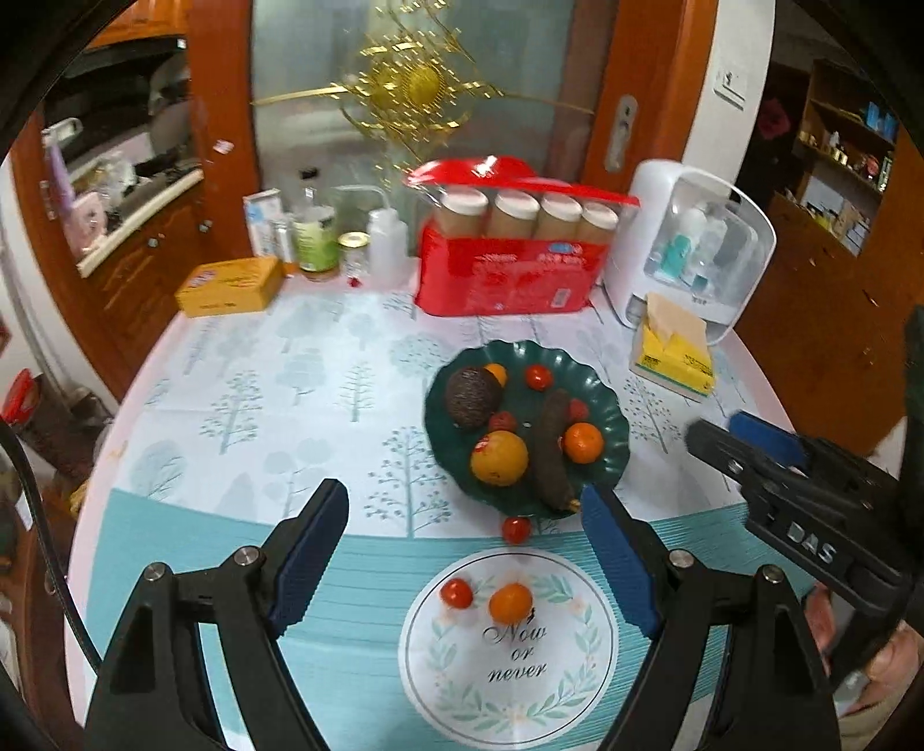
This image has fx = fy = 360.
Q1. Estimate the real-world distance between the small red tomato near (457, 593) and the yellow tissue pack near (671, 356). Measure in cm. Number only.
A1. 42.0

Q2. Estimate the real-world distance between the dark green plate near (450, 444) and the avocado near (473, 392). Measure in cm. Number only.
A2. 5.9

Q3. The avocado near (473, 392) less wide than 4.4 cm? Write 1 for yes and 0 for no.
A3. 0

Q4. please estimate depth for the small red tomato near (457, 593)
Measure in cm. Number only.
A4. 26.7

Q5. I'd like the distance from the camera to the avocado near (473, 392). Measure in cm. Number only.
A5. 36.8

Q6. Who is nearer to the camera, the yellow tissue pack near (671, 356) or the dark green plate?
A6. dark green plate

